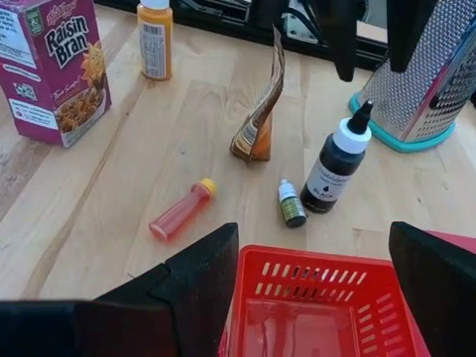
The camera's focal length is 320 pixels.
**What's the spacing between the jaw tips and the dark bottle? In metres, please. Use a full sentence.**
Right now, the dark bottle is 0.157 meters from the gripper tips.

**What's the spacing between the jaw tips and the grater? In metres, please. Use a full sentence.**
Right now, the grater is 0.315 meters from the gripper tips.

**What's the spacing between the jaw tips and the Raisin Bran carton near [37, 34]? In metres, please. Use a full sentence.**
Right now, the Raisin Bran carton near [37, 34] is 0.236 meters from the gripper tips.

